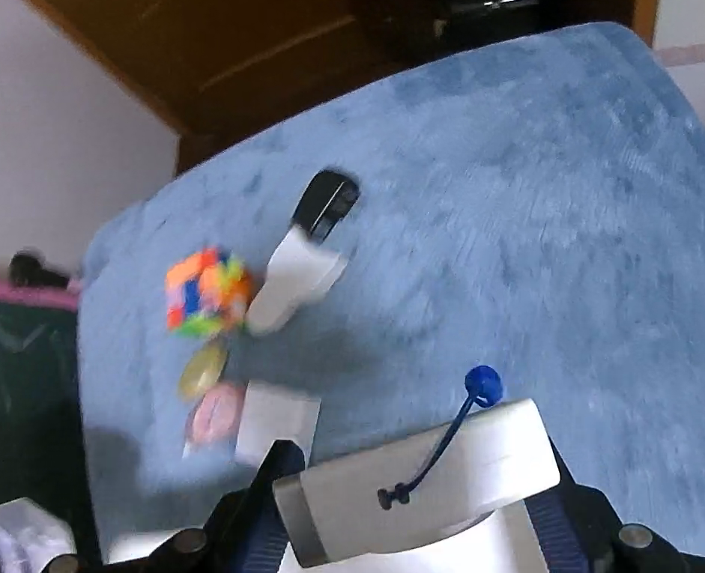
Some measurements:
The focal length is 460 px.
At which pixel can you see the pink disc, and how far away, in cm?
(216, 409), 35 centimetres

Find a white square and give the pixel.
(276, 420)

